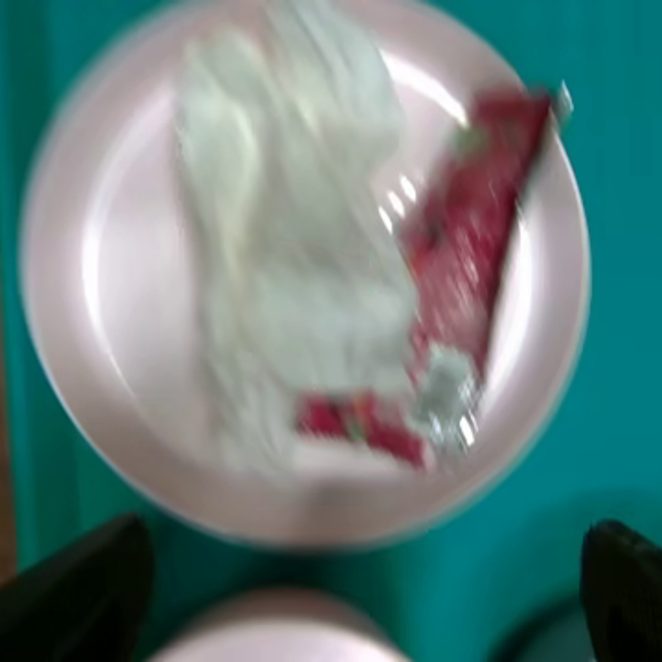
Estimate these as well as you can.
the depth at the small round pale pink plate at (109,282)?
19.6 centimetres
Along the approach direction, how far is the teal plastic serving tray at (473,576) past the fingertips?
9.6 centimetres
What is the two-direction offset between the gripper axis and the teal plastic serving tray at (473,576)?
right by 4.0 centimetres, then down by 11.5 centimetres
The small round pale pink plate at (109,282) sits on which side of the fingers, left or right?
left
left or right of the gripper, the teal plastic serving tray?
right
